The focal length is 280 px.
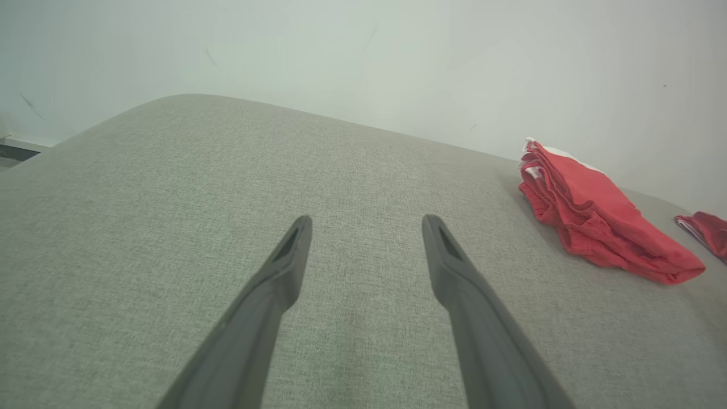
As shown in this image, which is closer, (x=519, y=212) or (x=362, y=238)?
(x=362, y=238)

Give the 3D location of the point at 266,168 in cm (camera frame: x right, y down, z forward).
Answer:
(-10.1, -4.9, 28.1)

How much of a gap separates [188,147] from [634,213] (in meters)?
0.459

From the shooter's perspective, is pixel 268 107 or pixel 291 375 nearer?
pixel 291 375

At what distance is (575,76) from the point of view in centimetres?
56.9

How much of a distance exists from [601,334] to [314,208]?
261mm

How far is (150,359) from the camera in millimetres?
145

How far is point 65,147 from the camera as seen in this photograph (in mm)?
263

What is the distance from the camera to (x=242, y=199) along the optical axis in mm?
240

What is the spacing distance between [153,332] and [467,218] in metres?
0.270

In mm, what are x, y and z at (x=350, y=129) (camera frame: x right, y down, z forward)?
(-23, -135, 422)

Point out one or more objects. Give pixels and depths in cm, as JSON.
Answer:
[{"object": "garment", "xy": [596, 218], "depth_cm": 24.2}]

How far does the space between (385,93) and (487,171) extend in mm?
323

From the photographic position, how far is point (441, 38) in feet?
1.776

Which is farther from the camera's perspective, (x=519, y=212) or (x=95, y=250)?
(x=519, y=212)

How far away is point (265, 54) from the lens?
22.00 inches

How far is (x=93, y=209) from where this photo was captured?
0.668ft

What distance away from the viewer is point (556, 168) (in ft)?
0.957
